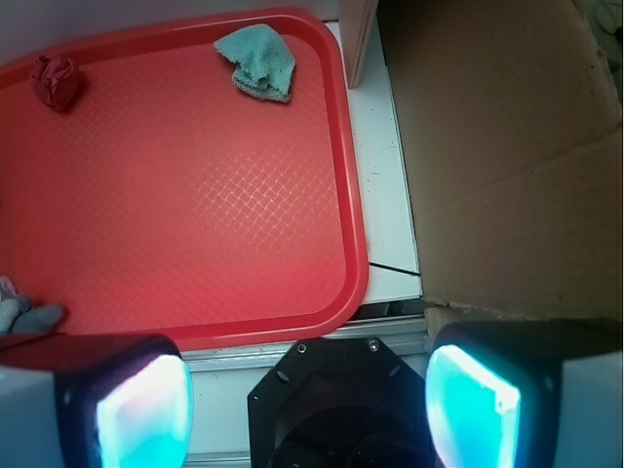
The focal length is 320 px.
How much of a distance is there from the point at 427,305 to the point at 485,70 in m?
0.194

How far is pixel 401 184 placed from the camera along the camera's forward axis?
30.0 centimetres

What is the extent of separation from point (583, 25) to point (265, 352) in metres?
0.291

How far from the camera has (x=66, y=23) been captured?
289 millimetres

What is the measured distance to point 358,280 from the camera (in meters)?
0.282

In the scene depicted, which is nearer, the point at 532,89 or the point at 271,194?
the point at 532,89

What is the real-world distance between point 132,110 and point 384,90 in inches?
9.83

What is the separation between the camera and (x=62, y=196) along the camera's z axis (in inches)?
12.02

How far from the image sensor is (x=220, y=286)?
0.293m

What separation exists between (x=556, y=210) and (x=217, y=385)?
281 mm

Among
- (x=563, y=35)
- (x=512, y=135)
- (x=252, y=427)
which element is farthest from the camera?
(x=252, y=427)

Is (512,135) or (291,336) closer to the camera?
(512,135)

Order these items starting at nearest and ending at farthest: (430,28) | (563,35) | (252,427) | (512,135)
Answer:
(563,35) → (512,135) → (430,28) → (252,427)

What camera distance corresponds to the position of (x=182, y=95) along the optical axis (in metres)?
0.311

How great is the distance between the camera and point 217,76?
311 millimetres

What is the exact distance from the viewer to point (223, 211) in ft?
0.983

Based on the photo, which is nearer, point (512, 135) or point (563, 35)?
point (563, 35)

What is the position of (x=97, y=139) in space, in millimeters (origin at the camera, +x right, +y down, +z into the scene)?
(-199, -98, 309)

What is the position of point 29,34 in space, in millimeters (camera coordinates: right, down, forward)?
(-272, -208, 288)

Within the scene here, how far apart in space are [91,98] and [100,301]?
0.205m

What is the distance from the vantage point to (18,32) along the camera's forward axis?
0.281 m

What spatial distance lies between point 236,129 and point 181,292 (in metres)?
0.162

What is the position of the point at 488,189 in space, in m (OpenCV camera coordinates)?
(0.110, -0.028, 0.179)
